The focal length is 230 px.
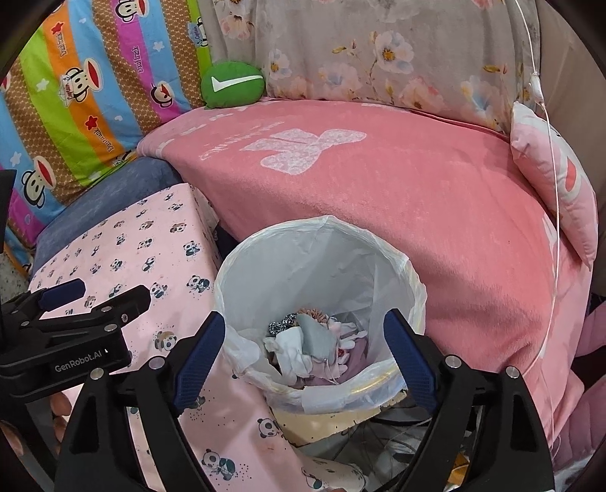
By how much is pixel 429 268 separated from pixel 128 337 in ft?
1.338

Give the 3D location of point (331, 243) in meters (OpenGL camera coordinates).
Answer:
(0.042, 0.017, -0.354)

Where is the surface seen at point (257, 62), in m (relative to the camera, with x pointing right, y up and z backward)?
(-0.253, 1.037, -0.927)

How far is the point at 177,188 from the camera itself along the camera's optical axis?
51.3cm

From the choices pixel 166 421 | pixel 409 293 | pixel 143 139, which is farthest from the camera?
pixel 143 139

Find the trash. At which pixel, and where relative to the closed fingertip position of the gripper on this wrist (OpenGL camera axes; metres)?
[314,344], offset (0.015, -0.111, -0.236)

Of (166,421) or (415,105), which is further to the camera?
(415,105)

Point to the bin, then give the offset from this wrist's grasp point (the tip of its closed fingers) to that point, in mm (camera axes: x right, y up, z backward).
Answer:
(322, 260), offset (28, 27, -251)

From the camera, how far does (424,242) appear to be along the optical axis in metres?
0.270

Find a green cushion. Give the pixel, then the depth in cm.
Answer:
(232, 85), 94.2 cm

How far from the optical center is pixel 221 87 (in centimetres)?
93.7

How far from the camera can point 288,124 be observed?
0.626 metres

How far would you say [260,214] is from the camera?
0.455 metres

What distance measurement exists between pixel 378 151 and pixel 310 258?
27.2 centimetres

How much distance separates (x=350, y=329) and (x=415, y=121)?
25.16 inches

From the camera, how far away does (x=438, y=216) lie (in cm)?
29.3

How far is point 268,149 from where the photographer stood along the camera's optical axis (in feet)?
1.583

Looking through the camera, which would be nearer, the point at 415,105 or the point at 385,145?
the point at 385,145

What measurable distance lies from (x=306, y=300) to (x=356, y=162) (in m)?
0.276

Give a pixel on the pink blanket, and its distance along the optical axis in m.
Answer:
(416, 211), 0.303 m

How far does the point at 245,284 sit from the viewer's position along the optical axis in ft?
1.095
